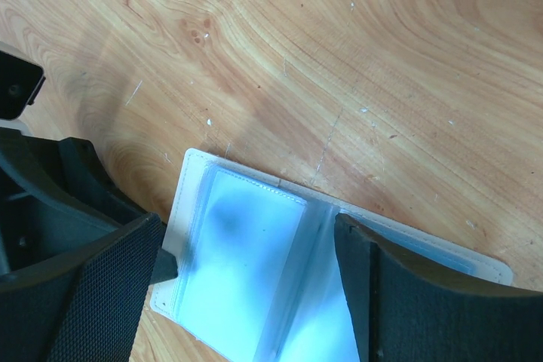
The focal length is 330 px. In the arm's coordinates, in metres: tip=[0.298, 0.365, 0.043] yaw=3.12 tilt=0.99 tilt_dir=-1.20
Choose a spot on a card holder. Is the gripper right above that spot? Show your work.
Card holder: at (255, 298)
Where the gripper would land: (258, 219)
Offset right in the image ~ -0.002 m
Offset up in the image ~ -0.039 m
Image right, in the arm's axes = (cos(yaw), sin(yaw)) = (cos(3.12), sin(3.12)) = (-1.000, 0.022)
Image up, in the arm's axes = (-sin(yaw), cos(yaw)) = (-0.022, -1.000)
Move = offset right * image right + offset up * image up = -0.002 * (-1.000, 0.022) + (-0.039) * (-0.022, -1.000) = (0.003, 0.039) m
Target = tip + move = (0.298, 0.365) + (0.003, 0.039) = (0.301, 0.404) m
Distance to move = sqrt(0.003**2 + 0.039**2) = 0.039 m
Lined up (within 0.02 m)? 0.039 >= 0.02, so no
